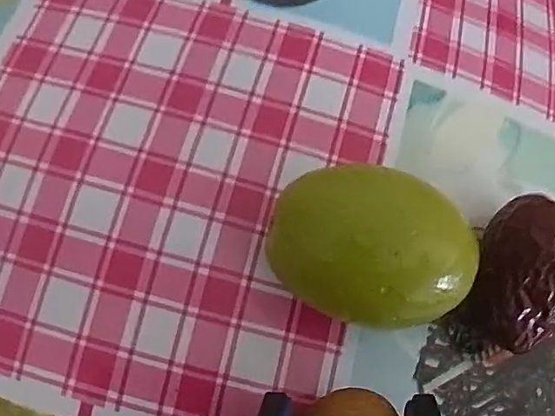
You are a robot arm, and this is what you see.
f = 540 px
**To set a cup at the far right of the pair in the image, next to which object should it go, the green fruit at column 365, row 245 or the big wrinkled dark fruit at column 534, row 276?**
The big wrinkled dark fruit.

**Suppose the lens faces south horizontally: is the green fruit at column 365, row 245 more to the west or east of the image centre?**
West.

